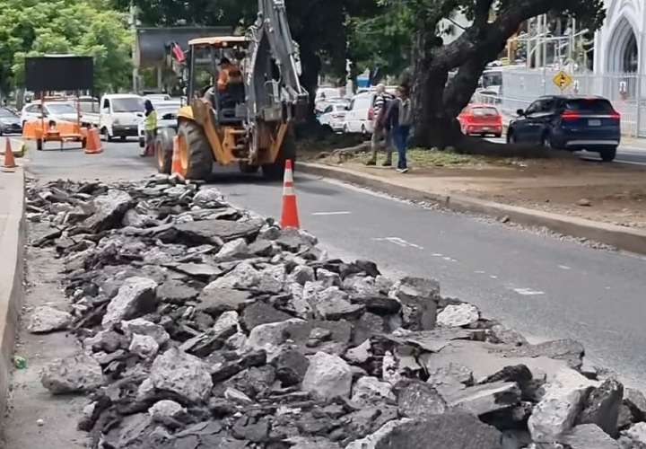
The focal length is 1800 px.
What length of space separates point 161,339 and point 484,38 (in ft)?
102

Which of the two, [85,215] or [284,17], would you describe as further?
[284,17]

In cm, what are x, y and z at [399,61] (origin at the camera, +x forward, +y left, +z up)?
(7865, -336, 713)

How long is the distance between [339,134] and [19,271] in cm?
3456

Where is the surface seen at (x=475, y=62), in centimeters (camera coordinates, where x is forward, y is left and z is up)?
(4306, -367, 388)

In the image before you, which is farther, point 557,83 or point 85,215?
point 557,83

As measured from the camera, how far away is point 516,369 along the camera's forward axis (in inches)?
377

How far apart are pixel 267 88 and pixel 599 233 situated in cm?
1122

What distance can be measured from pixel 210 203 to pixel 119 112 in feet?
133

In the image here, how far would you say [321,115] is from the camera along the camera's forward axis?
77.0 meters

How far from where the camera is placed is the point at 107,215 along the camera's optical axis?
20.6 meters

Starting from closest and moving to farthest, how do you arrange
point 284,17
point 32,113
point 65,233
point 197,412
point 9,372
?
point 197,412, point 9,372, point 65,233, point 284,17, point 32,113

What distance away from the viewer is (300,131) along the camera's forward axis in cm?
4813

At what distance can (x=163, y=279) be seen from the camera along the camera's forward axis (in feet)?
49.1

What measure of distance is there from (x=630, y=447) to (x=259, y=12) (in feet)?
78.1

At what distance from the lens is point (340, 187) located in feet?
108

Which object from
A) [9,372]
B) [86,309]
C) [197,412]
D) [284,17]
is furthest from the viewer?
[284,17]

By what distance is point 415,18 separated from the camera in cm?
4215

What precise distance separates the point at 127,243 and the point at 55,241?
273 centimetres

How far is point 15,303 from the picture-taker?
46.0 ft

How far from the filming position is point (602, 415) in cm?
879

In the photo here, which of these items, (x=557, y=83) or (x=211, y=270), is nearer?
(x=211, y=270)

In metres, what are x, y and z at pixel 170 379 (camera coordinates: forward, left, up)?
(9.86, 0.84, -0.85)
